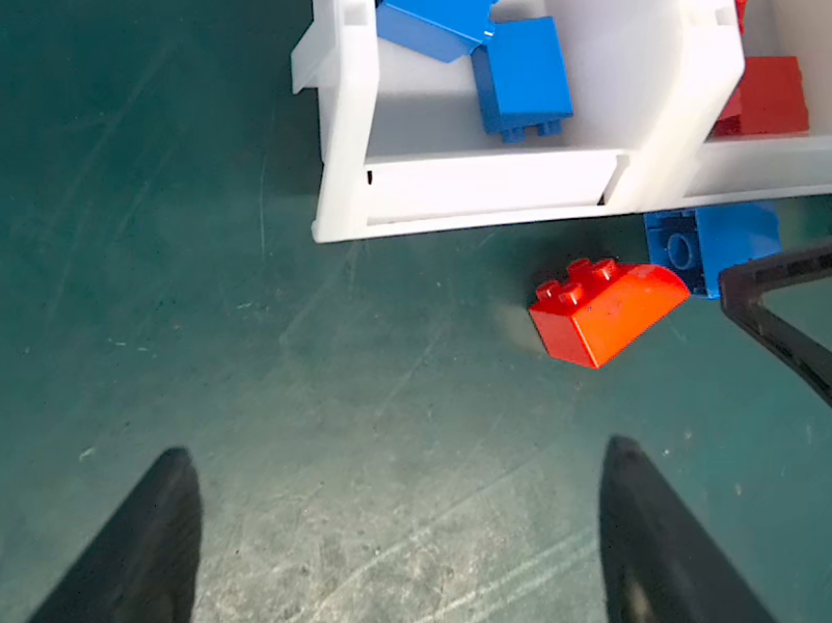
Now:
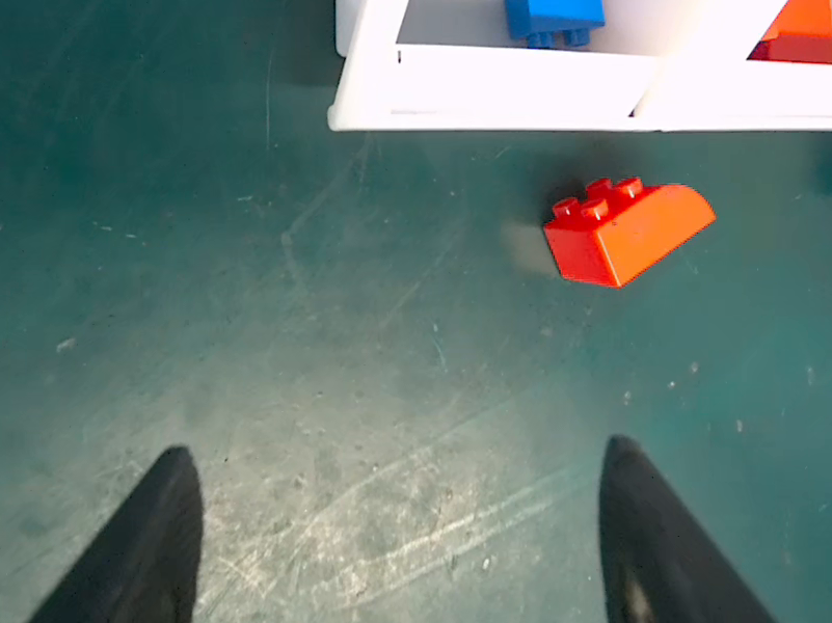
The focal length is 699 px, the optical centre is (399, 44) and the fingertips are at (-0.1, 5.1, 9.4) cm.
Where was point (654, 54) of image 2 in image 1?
[616, 145]
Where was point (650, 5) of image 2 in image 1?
[612, 96]
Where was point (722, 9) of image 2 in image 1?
[673, 102]
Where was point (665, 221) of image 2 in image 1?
[639, 301]
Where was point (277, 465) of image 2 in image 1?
[285, 554]
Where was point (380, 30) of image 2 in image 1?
[348, 156]
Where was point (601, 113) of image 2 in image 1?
[572, 203]
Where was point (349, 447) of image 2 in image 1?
[352, 532]
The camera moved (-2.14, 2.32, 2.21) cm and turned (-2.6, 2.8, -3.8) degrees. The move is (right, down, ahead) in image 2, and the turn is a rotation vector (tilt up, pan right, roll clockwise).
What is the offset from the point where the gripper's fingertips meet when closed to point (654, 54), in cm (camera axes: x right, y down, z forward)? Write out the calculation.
Match in image 1: (616, 145)
Lens distortion: small
Corrected for the turn = (616, 145) rotated by (2.6, -2.8, 3.8) degrees = (572, 124)
Parallax in x = 572 − 654 = -82 px
Pixels from centre = 572 − 399 = 173 px
Depth = (focal length × move right − pixels from centre × move ahead) ÷ parallax = (699 × (-2.14) − 173 × 2.21) ÷ (-82) = (-1495.86 − 382.33) ÷ (-82) = -1878.19 ÷ (-82) = 22.9 cm
Right of the camera = (x − centre x) × depth ÷ focal length = (654 − 399) × 22.9 ÷ 699 = 8.4 cm
Down from the camera = (y − centre y) × depth ÷ focal length = (54 − 44) × 22.9 ÷ 699 = 0.3 cm
Offset = (right, down, depth) − fingertips = (8.4, 0.3, 22.9) − (-0.1, 5.1, 9.4) = (8.5, -4.8, 13.5) cm
Would the fingertips close on that exact spot? no
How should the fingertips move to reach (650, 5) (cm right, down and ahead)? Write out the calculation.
Match in image 1: (612, 96)
Lens distortion: small
Corrected for the turn = (612, 96) rotated by (2.6, -2.8, 3.8) degrees = (572, 76)
Parallax in x = 572 − 650 = -78 px
Pixels from centre = 572 − 399 = 173 px
Depth = (focal length × move right − pixels from centre × move ahead) ÷ parallax = (699 × (-2.14) − 173 × 2.21) ÷ (-78) = (-1495.86 − 382.33) ÷ (-78) = -1878.19 ÷ (-78) = 24.1 cm
Right of the camera ≈ 8.7 cm
Down from the camera ≈ -1.2 cm
Offset = (right, down, depth) − fingertips = (8.7, -1.2, 24.1) − (-0.1, 5.1, 9.4) = (8.8, -6.3, 14.7) cm
Would the fingertips close on that exact spot? no
